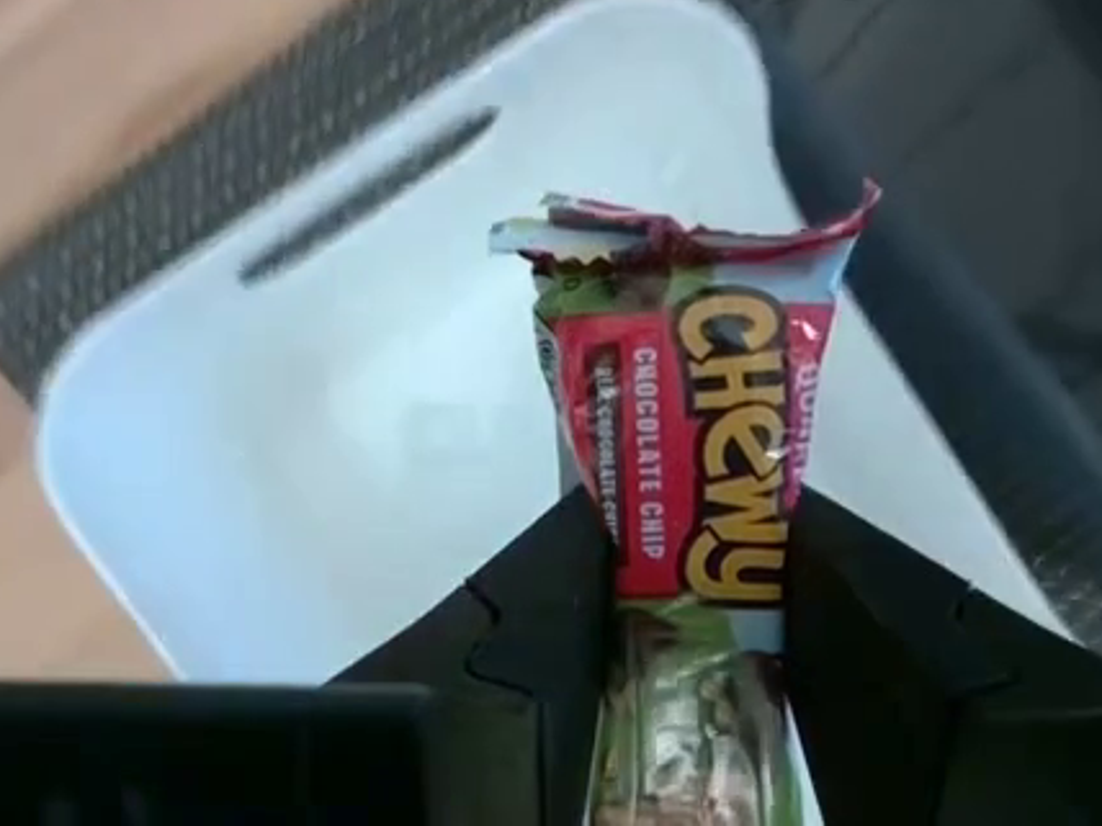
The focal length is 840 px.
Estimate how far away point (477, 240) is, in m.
0.213
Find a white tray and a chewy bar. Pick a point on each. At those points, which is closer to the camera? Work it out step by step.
White tray: pixel (297, 441), depth ≈ 20.8 cm
Chewy bar: pixel (681, 312), depth ≈ 8.7 cm
Compare the depths: 8.7 < 20.8
Closer: chewy bar
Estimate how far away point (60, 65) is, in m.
0.210
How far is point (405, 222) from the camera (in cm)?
21.3
